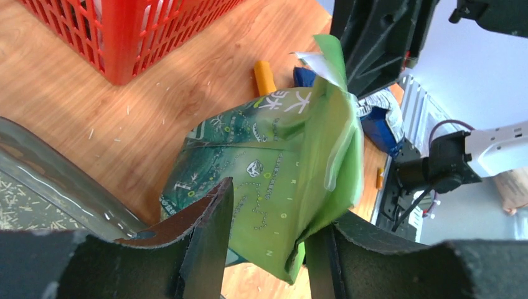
> Please report the distance between the fingertips and the bag @ x=282, y=142. A rough figure will do. Tell me briefly.
Around 5 centimetres to the bag @ x=282, y=142.
